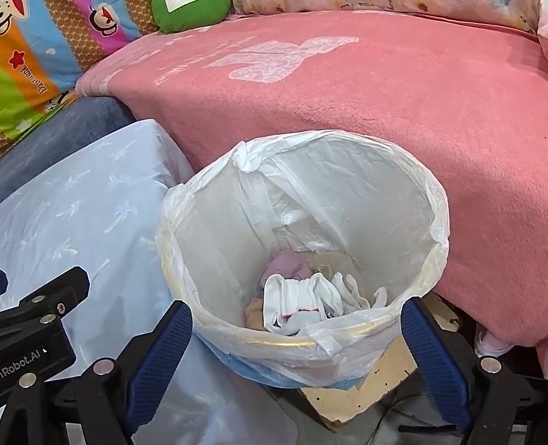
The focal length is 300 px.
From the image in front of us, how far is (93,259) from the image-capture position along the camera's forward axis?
27.7 cm

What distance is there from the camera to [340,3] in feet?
2.612

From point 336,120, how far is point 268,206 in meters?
0.133

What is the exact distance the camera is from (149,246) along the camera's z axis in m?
0.270

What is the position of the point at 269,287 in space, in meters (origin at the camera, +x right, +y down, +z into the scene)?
(-0.006, 0.083, 0.384)

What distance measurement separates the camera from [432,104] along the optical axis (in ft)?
0.963

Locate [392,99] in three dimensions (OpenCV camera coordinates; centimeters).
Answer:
(13.7, -14.6, 31.2)

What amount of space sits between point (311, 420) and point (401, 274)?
2.177 ft

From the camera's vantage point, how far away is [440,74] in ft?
1.140

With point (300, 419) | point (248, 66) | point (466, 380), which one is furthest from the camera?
point (300, 419)

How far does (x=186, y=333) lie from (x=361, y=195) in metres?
0.290

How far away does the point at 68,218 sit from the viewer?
1.127ft

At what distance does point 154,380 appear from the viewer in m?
0.074

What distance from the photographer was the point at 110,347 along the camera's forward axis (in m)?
0.203

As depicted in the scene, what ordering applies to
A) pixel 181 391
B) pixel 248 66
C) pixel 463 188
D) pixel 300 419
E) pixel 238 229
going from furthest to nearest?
pixel 300 419 → pixel 248 66 → pixel 238 229 → pixel 463 188 → pixel 181 391

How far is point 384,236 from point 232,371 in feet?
0.775

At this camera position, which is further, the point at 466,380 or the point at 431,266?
the point at 431,266

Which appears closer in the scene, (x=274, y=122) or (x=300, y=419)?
(x=274, y=122)

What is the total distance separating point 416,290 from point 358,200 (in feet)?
0.645

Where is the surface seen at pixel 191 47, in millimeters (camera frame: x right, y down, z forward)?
(-239, -490, 721)

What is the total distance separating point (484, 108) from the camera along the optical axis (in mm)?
272

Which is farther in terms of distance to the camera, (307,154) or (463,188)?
(307,154)

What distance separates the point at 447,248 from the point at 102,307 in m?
0.286
